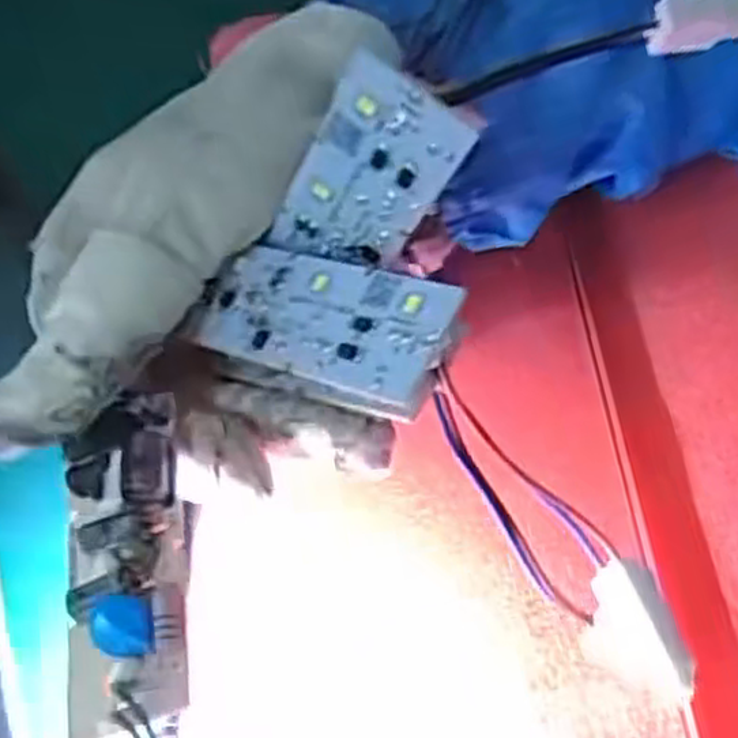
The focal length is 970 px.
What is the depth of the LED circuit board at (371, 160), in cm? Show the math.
Edge pixels: (413, 78), (314, 255)
Actual span ≈ 3.9 cm
Apparent span = √((413 − 314)² + (255 − 78)²) = 203 px
Depth = focal length × actual span ÷ apparent span = 970 × 3.9 ÷ 203 = 18.6 cm
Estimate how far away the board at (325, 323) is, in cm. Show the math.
Edge pixels: (205, 298), (444, 357)
Actual span ≈ 4.7 cm
Apparent span = √((444 − 205)² + (357 − 298)²) = 246 px
Depth = focal length × actual span ÷ apparent span = 970 × 4.7 ÷ 246 = 18.5 cm
